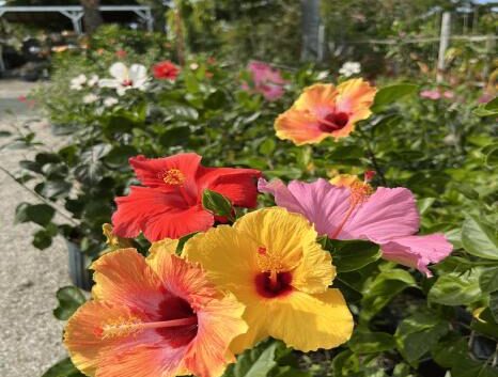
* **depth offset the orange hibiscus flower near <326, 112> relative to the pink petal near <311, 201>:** 31cm
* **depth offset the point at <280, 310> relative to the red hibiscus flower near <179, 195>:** -14cm
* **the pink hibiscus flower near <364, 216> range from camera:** 69cm
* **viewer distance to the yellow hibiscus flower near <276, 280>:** 62cm
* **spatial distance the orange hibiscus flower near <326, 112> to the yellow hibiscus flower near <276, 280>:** 42cm
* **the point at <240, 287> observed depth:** 60cm
